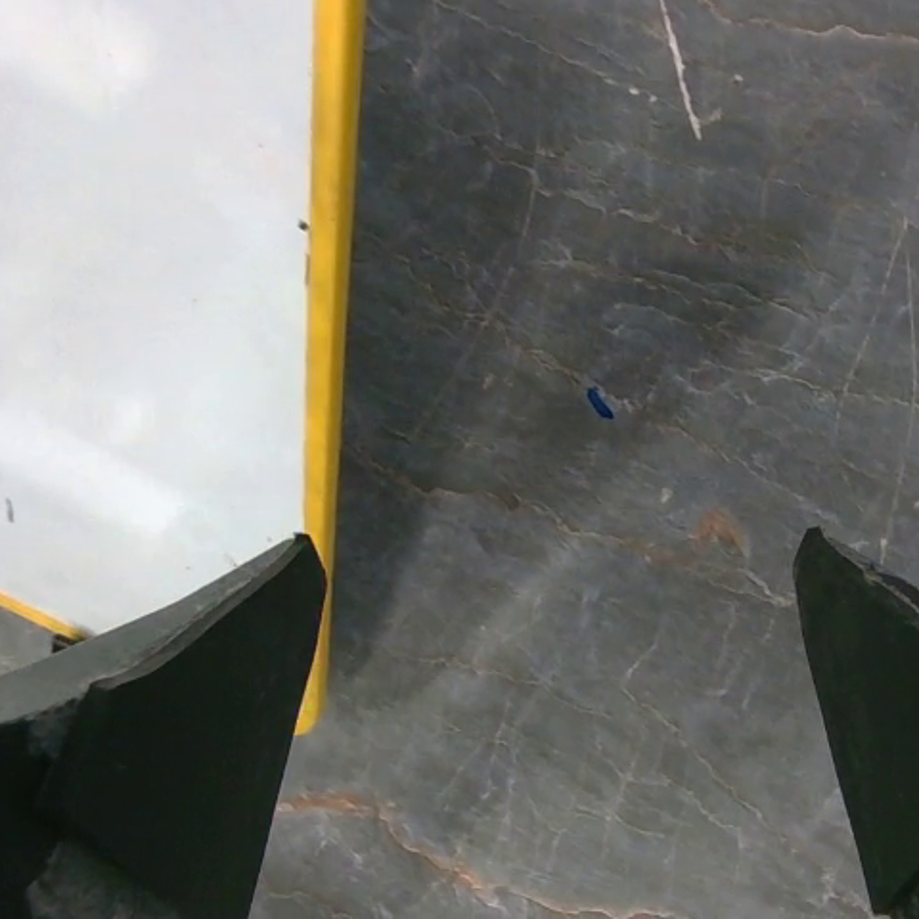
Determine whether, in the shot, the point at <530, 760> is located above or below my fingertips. below
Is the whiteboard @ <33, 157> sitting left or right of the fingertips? left
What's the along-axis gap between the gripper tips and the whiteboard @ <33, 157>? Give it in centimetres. 6.4
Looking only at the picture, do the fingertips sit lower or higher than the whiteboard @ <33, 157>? lower
